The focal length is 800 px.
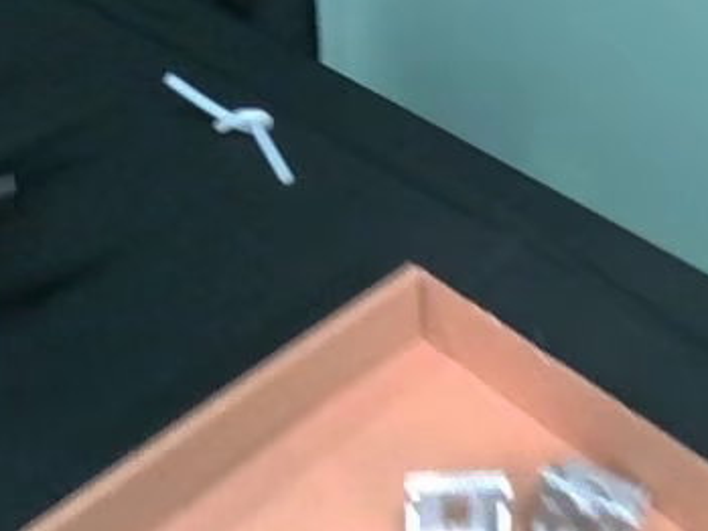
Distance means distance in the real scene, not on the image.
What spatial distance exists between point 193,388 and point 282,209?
125 mm

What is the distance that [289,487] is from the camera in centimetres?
31.4

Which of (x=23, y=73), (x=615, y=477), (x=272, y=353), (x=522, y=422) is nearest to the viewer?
(x=615, y=477)

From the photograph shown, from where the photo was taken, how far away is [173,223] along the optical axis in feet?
1.44

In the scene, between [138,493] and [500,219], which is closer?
[138,493]

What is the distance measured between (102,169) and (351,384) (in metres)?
0.22

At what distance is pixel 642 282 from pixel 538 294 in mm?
53

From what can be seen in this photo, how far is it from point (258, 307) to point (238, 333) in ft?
0.06

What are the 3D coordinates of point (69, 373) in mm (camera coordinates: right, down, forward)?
(-127, 49, 364)

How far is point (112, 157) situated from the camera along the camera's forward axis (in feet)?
1.58

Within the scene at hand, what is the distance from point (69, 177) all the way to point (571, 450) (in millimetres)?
317

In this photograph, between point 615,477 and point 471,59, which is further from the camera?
point 471,59

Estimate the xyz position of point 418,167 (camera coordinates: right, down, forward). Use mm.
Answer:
(38, -56, 464)

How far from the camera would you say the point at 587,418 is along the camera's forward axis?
0.31 metres

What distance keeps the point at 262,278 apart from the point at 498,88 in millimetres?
520

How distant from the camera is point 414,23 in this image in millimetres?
887

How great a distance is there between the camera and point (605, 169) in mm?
791

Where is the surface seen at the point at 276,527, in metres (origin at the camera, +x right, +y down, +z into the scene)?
(-0.029, 0.101, 0.301)

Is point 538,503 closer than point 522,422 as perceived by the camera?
Yes

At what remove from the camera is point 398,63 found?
3.092 ft

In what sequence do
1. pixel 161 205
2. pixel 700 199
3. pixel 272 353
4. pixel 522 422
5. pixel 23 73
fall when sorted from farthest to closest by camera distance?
pixel 700 199
pixel 23 73
pixel 161 205
pixel 272 353
pixel 522 422

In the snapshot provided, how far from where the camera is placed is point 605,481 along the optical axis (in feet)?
1.00

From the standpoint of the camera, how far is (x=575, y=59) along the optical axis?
754mm
